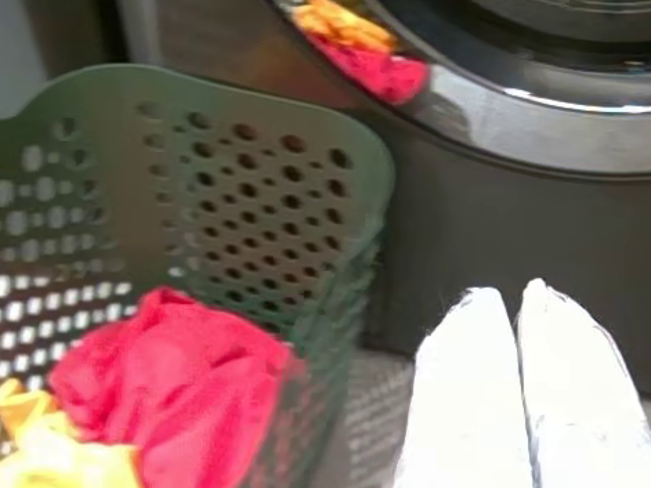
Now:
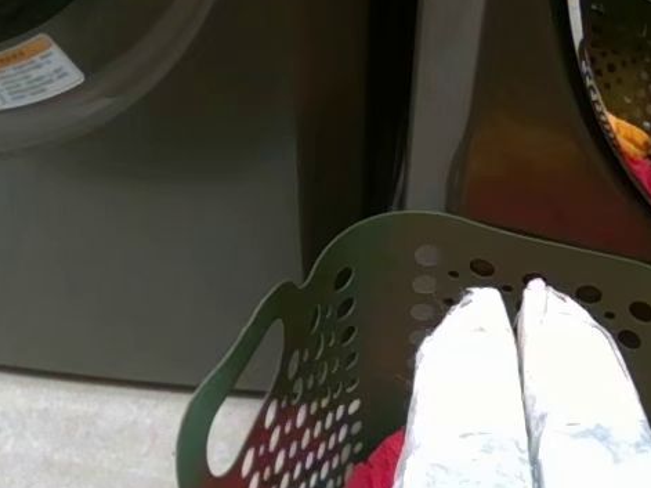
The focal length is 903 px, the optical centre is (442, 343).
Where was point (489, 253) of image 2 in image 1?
[203, 107]
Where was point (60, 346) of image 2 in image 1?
out of view
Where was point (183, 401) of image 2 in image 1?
out of view
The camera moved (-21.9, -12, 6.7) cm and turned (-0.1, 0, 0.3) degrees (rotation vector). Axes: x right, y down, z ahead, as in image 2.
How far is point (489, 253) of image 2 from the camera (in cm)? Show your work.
Same point in image 1: (203, 107)
Lens distortion: small
Without the rotation = (203, 107) rotated by (0.1, 0, -0.3) degrees = (202, 107)
Shift in x = 202 - 489 = -287 px
Pixels from centre = 202 - 442 = -240 px
Depth = (focal length · move right - pixels from centre · move ahead) / shift = (903 · (-21.9) - (-240) · 6.7) / (-287) = (-19775.7 - (-1608)) / (-287) = -18167.7 / (-287) = 63.3 cm
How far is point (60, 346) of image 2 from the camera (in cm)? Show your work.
Same point in image 1: out of view, so can't triangulate
Estimated depth ≈ 81.5 cm
